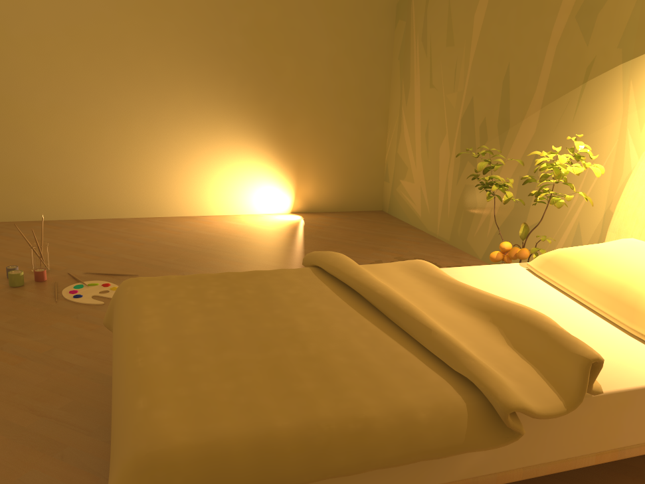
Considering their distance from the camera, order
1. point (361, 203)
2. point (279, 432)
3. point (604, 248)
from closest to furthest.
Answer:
point (279, 432), point (604, 248), point (361, 203)

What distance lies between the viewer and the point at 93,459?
69.2 inches

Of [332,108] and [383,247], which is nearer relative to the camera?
[383,247]

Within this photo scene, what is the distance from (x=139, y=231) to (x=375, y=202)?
2164mm

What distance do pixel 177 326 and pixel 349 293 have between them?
61cm

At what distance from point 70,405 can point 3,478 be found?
0.39 meters

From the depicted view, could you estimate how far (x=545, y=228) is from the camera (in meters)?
3.40

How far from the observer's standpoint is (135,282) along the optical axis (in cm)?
202

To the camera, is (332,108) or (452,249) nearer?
(452,249)

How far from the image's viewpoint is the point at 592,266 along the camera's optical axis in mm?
2183

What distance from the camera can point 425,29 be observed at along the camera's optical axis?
459cm

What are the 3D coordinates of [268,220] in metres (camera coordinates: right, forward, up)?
(-0.45, 4.90, 0.18)

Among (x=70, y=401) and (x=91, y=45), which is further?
(x=91, y=45)

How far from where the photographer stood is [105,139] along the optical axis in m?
4.55

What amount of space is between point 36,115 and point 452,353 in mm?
3955

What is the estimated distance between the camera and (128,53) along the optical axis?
4.44m

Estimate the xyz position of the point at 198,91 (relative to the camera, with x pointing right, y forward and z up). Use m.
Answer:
(-0.99, 4.68, 1.20)

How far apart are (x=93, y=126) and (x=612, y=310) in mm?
3870

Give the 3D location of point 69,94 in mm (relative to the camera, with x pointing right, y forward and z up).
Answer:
(-1889, 4383, 1101)

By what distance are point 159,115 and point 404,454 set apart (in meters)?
3.95

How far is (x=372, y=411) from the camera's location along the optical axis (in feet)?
4.24

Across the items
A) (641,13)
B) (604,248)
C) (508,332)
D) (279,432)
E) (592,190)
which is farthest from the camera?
(592,190)

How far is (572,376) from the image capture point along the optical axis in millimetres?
1422
